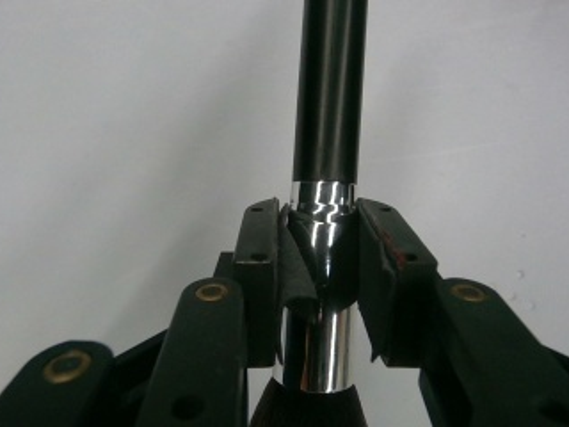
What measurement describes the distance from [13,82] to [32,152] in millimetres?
36

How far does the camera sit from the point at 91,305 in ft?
0.53

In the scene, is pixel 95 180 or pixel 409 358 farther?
pixel 95 180

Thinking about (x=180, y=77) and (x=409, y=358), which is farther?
(x=180, y=77)

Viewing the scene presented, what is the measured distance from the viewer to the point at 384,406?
0.527ft

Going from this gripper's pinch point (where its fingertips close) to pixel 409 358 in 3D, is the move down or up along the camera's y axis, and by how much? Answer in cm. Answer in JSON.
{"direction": "down", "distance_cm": 1.9}

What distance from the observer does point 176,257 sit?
0.546 ft

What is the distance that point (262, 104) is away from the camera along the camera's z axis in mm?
183

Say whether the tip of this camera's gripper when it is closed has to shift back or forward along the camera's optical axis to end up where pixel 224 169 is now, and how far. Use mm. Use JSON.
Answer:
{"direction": "forward", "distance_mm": 62}

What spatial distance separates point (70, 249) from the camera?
0.16 m

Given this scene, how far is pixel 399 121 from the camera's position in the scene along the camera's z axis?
18.7 centimetres

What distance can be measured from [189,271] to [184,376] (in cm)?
11.9

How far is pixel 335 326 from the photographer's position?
87mm

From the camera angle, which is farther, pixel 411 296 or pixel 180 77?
pixel 180 77

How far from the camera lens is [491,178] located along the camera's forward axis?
0.18 meters

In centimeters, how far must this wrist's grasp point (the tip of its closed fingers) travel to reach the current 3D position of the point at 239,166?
7.5

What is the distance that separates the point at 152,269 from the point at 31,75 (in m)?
0.11

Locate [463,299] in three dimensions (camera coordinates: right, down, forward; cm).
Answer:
(2.9, 1.4, 6.3)

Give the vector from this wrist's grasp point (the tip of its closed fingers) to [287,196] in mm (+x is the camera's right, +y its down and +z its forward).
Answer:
(-7, -15, 62)

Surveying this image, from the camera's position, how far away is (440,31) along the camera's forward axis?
19.8 cm

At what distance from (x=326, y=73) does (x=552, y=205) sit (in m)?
0.16

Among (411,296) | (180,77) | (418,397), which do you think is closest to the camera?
(411,296)

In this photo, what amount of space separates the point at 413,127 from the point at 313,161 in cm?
11.9

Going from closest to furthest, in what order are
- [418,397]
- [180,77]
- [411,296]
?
[411,296], [418,397], [180,77]

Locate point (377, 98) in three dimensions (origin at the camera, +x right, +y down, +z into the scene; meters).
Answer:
(0.045, -0.056, 0.188)

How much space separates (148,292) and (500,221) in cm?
16.2

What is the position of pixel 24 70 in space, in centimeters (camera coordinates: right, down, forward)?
(-12.2, -6.7, 17.8)
